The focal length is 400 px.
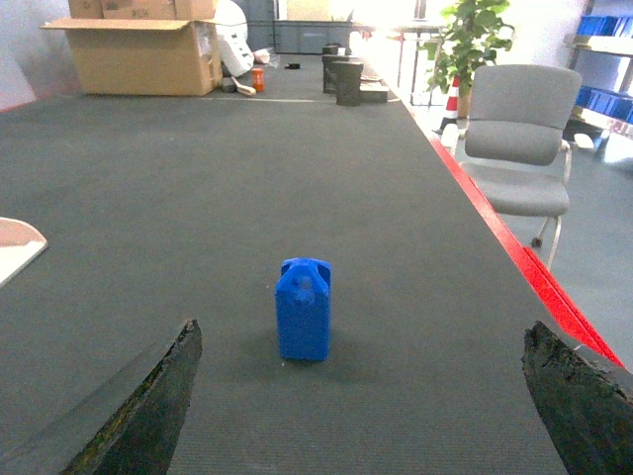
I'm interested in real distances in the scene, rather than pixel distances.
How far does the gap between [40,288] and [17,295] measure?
0.022 meters

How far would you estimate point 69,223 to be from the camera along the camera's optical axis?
0.594 m

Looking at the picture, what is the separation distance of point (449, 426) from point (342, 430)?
3.31 inches

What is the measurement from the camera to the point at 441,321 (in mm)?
415

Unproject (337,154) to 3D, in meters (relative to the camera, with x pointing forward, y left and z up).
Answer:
(0.892, -0.031, 0.208)

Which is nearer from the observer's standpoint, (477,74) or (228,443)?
(228,443)

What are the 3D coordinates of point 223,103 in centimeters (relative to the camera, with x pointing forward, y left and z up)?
(130.7, 33.6, 47.7)

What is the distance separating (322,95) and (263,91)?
9.07 inches

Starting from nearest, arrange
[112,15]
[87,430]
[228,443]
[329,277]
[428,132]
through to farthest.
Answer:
[87,430] < [228,443] < [329,277] < [428,132] < [112,15]

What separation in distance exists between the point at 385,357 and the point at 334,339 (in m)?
0.052

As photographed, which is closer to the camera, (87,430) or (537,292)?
(87,430)

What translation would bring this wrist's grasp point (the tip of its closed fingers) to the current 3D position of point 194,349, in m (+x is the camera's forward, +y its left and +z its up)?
(-0.005, 0.041, -0.002)

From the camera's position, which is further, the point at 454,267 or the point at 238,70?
the point at 238,70

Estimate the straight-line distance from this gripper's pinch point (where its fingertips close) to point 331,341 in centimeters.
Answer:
29.1

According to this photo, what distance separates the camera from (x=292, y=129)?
1048 millimetres

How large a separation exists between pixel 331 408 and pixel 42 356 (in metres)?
0.274

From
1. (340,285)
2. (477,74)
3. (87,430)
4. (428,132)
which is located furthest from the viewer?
(477,74)

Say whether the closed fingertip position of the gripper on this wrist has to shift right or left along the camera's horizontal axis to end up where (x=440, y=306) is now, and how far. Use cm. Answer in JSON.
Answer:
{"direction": "right", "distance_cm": 12.0}

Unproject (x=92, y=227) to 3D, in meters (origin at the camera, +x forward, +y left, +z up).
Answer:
(0.585, 0.345, 0.030)

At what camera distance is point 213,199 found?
0.677m

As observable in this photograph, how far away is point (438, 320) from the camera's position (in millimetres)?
416

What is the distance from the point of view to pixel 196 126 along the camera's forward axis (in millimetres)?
1066

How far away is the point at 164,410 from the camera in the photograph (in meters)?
0.081

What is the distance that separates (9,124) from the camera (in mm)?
1067

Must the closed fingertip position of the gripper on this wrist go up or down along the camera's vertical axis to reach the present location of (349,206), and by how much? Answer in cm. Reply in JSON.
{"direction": "up", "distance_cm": 9.1}

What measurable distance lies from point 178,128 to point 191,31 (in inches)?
18.35

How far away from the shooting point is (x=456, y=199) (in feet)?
2.323
